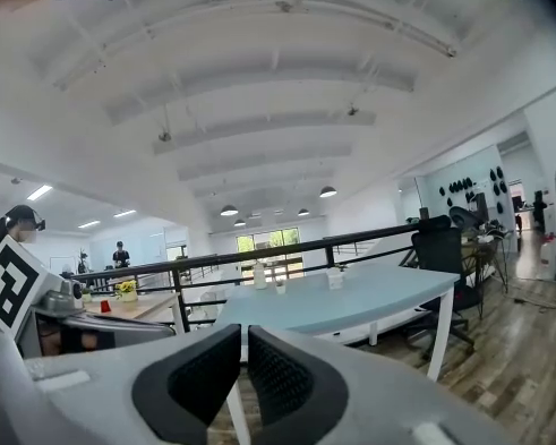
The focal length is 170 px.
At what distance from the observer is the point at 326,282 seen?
1066 millimetres

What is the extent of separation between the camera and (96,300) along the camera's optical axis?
35.88 inches

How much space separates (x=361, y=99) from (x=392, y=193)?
2444 millimetres

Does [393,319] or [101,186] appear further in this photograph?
[101,186]

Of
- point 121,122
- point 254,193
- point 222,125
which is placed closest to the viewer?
point 121,122

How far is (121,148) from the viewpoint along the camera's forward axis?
241.2 cm

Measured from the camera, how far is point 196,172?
15.378 ft

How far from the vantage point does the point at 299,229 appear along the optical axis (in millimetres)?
7431

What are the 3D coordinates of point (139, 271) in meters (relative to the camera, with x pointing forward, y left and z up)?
(1.277, 1.327, -0.458)

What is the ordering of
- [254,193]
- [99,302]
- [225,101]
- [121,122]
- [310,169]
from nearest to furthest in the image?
[99,302] < [121,122] < [225,101] < [310,169] < [254,193]

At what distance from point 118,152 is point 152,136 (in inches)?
31.87

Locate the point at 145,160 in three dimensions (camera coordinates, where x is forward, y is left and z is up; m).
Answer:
(3.215, 3.048, 1.572)

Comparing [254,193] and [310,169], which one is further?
[254,193]

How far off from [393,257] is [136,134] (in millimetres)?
5608

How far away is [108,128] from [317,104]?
13.676ft

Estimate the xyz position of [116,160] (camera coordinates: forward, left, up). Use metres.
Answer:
(2.322, 3.017, 1.307)

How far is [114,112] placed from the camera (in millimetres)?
1865

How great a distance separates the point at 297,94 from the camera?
303.8 centimetres

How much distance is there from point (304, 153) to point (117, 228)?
6.592 meters

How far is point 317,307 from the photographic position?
2.232ft

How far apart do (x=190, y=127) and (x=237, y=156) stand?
166.2 cm

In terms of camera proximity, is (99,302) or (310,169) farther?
(310,169)

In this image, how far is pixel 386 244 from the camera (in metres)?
3.060
